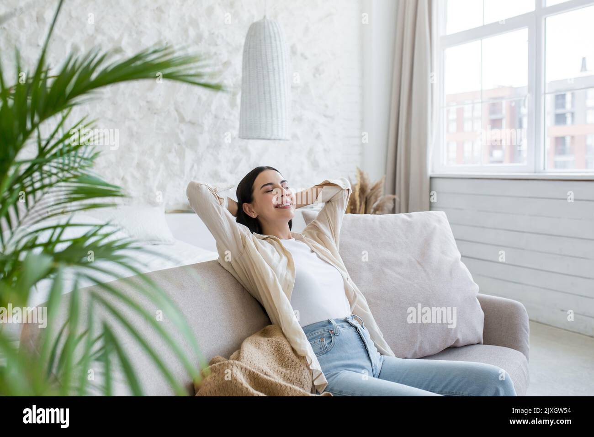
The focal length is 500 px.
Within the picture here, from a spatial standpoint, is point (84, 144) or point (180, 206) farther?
point (180, 206)

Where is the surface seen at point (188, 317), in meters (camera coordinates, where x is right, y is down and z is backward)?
(-0.30, 0.27, -1.37)

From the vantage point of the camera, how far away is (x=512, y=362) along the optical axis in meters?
1.67

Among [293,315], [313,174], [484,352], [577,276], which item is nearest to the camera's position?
[293,315]

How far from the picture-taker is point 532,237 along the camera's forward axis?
3.52 m

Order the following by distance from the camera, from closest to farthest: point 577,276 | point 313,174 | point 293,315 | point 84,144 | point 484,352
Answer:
1. point 84,144
2. point 293,315
3. point 484,352
4. point 577,276
5. point 313,174

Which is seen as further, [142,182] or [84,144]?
[142,182]

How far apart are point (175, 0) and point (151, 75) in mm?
3370

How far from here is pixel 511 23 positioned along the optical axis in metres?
3.76

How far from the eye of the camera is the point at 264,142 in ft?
13.6

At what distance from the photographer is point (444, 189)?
4191 millimetres

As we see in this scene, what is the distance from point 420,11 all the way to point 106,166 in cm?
284

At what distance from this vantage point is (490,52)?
3969 mm

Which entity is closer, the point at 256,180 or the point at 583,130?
the point at 256,180

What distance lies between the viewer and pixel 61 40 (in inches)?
132

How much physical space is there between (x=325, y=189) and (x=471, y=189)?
236 cm

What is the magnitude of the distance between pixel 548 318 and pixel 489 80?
73.6 inches

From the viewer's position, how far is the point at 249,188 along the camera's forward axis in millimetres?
1832

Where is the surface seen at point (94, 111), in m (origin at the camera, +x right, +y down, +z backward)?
(-1.40, -0.74, -3.47)

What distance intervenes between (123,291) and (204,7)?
3.13 metres

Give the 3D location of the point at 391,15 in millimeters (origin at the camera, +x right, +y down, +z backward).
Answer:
(865, -1849, -4586)
